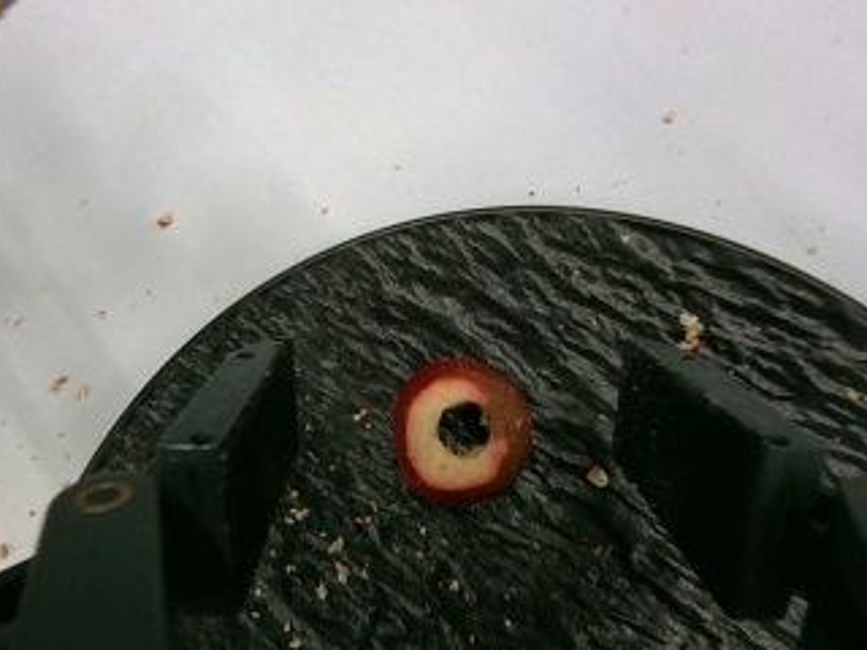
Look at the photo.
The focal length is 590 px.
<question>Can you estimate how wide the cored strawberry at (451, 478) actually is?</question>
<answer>1.1 inches</answer>
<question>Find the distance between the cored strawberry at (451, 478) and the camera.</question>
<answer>4.5 inches</answer>
